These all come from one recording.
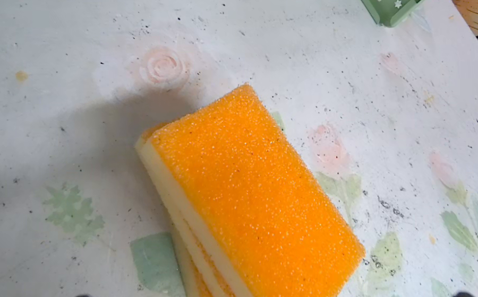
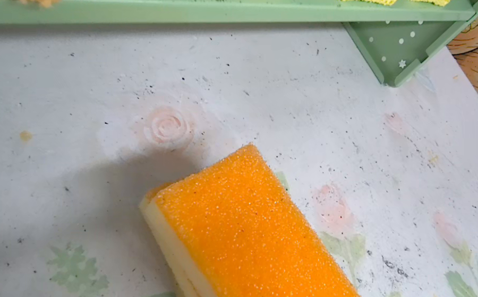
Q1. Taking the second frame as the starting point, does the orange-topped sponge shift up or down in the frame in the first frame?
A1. up

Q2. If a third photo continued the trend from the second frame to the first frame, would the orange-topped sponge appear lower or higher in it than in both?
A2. higher

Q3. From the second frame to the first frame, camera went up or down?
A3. down

